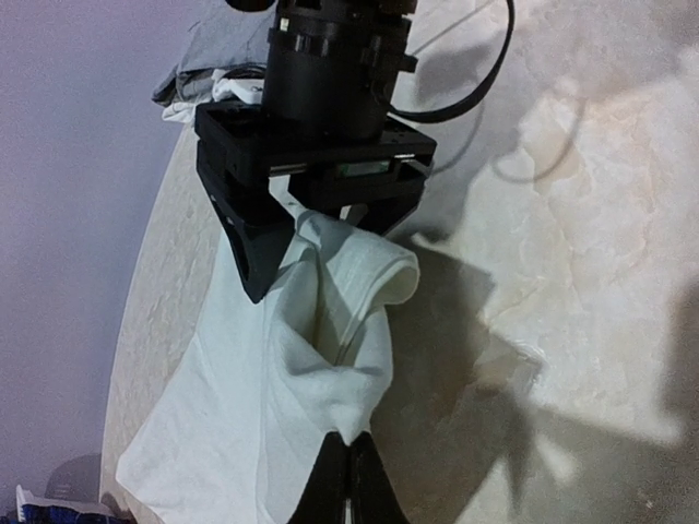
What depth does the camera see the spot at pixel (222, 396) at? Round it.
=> 10 inches.
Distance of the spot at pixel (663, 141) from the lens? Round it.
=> 5 inches.
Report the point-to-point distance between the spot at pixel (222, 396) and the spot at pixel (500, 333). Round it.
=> 8 inches.
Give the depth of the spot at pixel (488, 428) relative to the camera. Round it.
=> 6 inches.
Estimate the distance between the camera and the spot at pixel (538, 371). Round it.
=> 6 inches.
